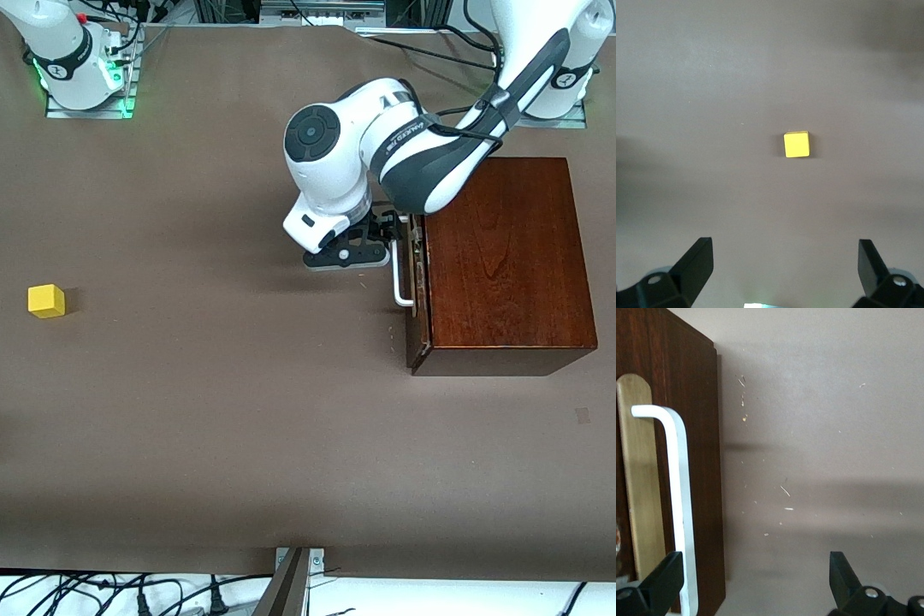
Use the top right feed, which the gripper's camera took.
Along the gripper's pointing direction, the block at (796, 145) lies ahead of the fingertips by 369 millimetres.
